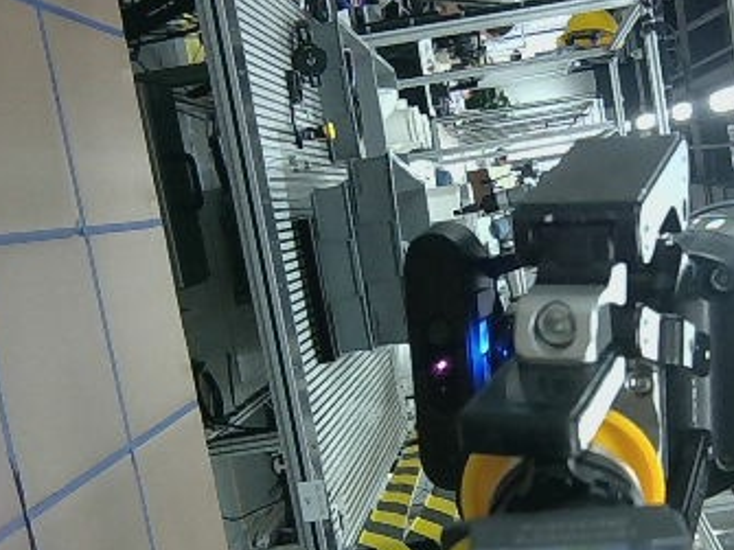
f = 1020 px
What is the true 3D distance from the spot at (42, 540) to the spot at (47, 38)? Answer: 52.5 centimetres
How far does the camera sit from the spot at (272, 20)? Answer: 219.3 centimetres
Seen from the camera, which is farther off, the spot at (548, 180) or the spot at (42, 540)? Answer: The spot at (42, 540)
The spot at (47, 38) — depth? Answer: 113.5 centimetres
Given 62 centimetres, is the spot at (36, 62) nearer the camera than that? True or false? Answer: False
